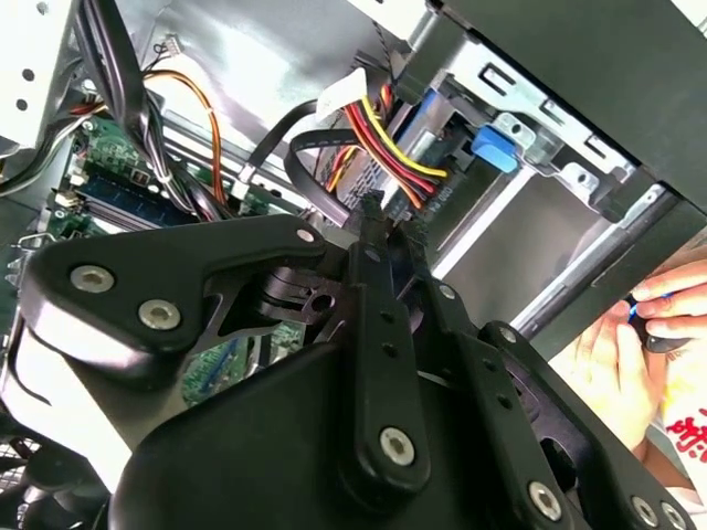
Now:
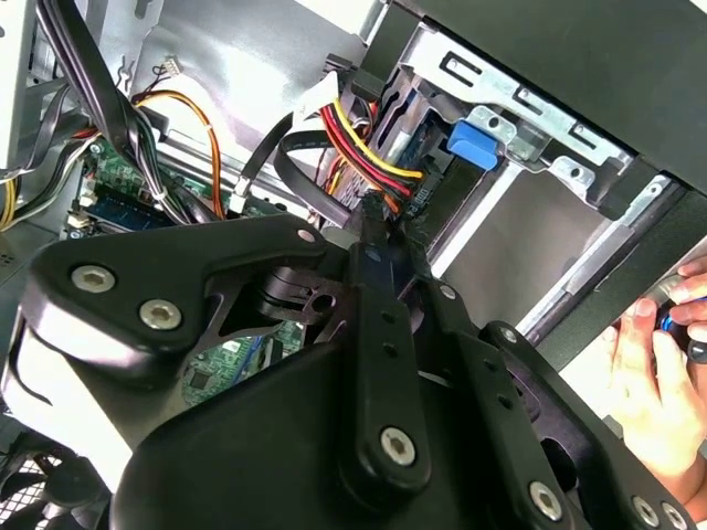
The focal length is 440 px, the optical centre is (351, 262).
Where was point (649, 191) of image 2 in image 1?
[645, 198]
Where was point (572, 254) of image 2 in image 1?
[565, 252]
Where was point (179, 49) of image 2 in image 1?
[180, 27]
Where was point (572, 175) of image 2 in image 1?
[579, 180]
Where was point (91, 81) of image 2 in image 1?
[117, 62]
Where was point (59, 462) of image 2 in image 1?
[37, 446]
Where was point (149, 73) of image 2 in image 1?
[150, 51]
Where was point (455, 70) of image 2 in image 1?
[492, 79]
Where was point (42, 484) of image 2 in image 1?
[20, 468]
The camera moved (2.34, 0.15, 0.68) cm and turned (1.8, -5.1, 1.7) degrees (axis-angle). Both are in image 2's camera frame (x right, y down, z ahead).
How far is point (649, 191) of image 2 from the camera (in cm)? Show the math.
In image 1: (645, 198)
Lens distortion: small
With the camera's turn undone = (645, 198) rotated by (-1.8, 5.1, -1.7) degrees = (702, 198)
Parallax in x = 702 - 649 = 53 px
Pixels from centre = 702 - 351 = 351 px
Depth = (focal length * move right - pixels from centre * move ahead) / parallax = (440 * 2.34 - 351 * 0.68) / 53 = (1029.6 - 238.68) / 53 = 790.92 / 53 = 14.9 cm
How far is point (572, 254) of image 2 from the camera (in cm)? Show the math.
In image 1: (565, 252)
Lens distortion: small
With the camera's turn undone = (565, 252) rotated by (-1.8, 5.1, -1.7) degrees = (615, 258)
Parallax in x = 615 - 572 = 43 px
Pixels from centre = 615 - 351 = 264 px
Depth = (focal length * move right - pixels from centre * move ahead) / parallax = (440 * 2.34 - 264 * 0.68) / 43 = (1029.6 - 179.52) / 43 = 850.08 / 43 = 19.8 cm
